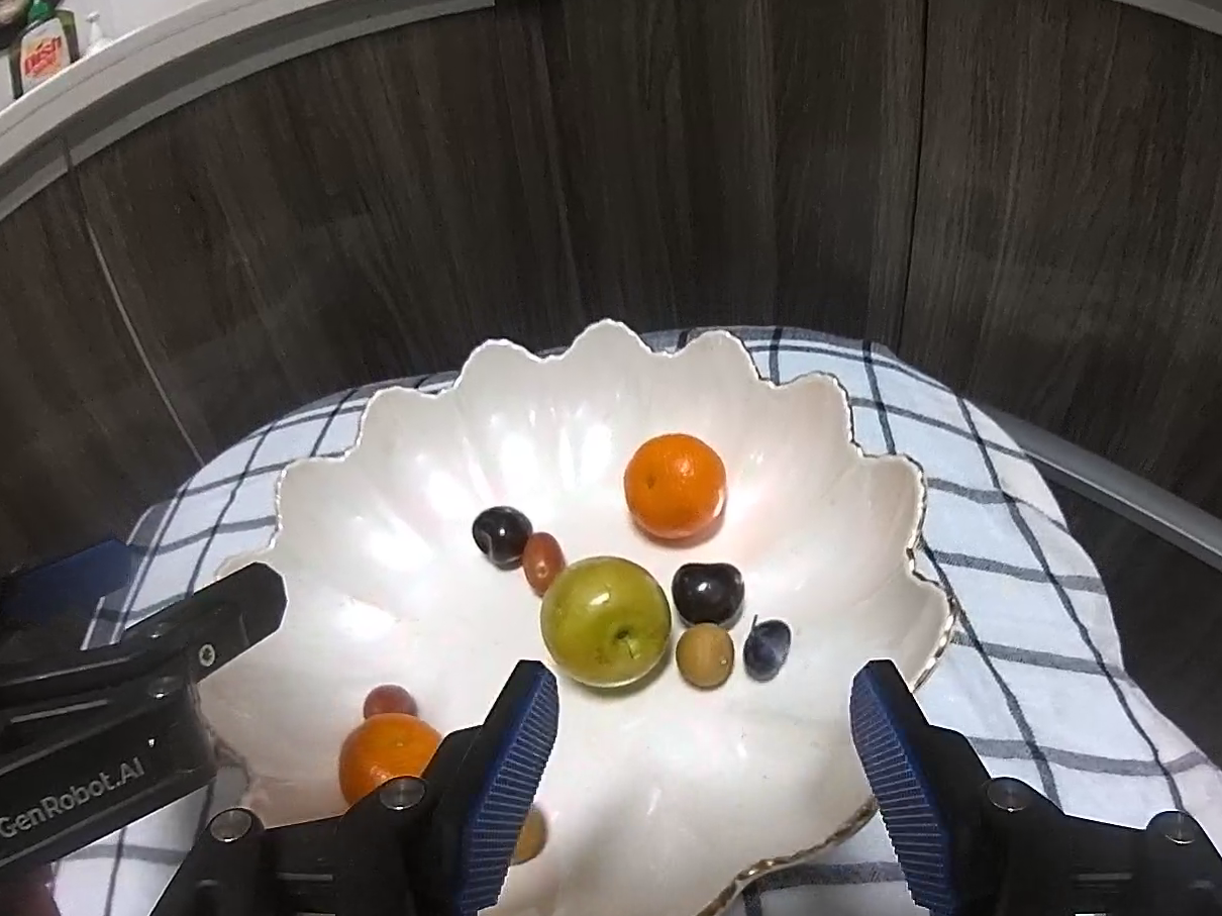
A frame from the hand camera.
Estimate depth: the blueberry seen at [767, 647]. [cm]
roughly 22.5 centimeters

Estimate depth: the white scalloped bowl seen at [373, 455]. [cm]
roughly 27.8 centimeters

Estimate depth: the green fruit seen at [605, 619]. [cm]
roughly 21.0 centimeters

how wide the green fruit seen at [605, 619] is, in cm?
roughly 4.7 centimeters

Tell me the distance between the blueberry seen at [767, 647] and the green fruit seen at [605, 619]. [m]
roughly 0.060 meters

